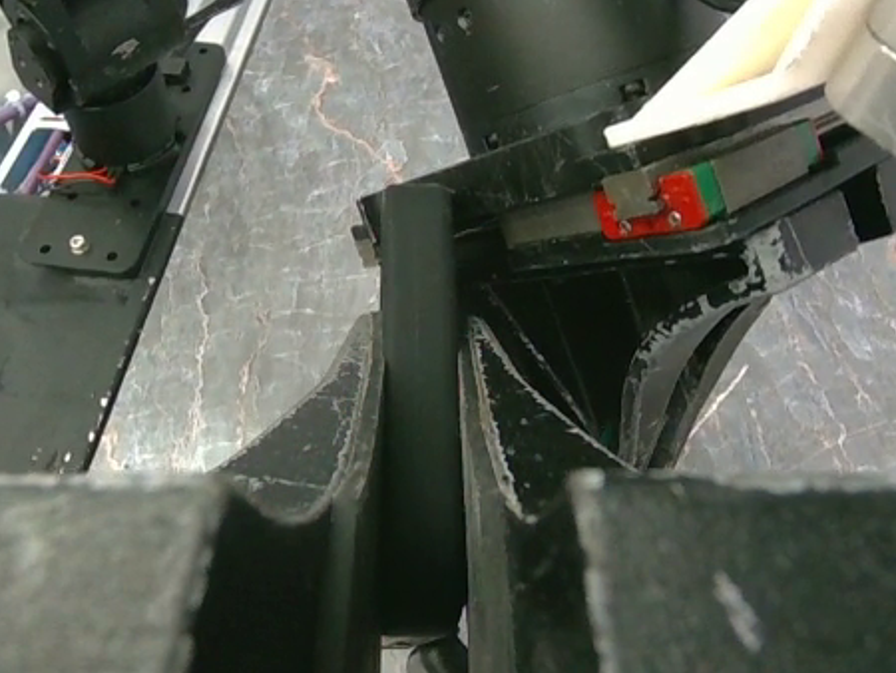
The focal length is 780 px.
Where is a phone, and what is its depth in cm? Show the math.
Position in the image: (413, 291)
Endpoints: (422, 180), (422, 634)
Size in the image = 634 − 180 = 454 px
Real size ≈ 6.9 cm
Depth = focal length × real size ÷ size in the image = 780 × 6.9 ÷ 454 = 11.9 cm
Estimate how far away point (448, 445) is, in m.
0.111
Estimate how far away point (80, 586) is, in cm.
3.2
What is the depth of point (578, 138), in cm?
11.6
